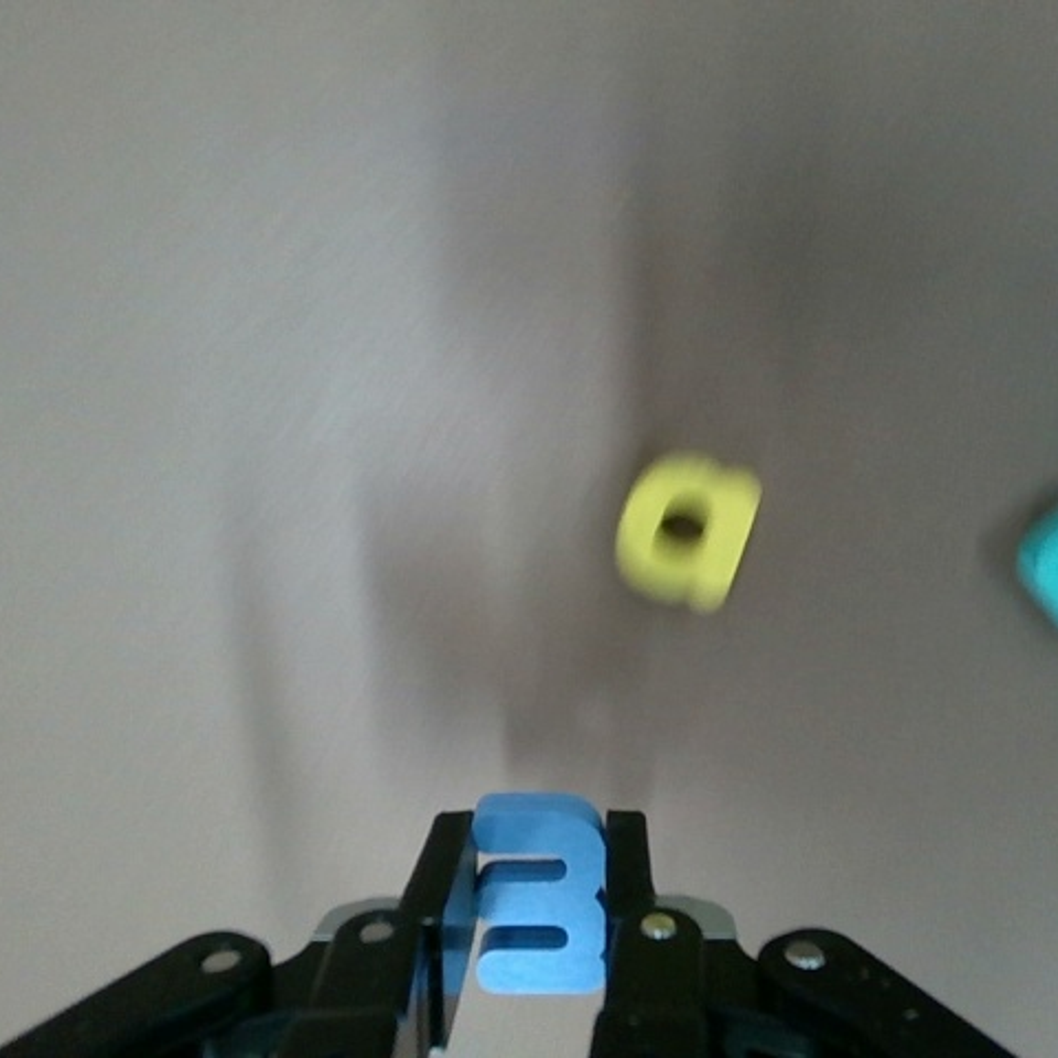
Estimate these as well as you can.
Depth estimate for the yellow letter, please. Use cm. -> 17.1 centimeters
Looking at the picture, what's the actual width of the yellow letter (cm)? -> 2.5 centimeters
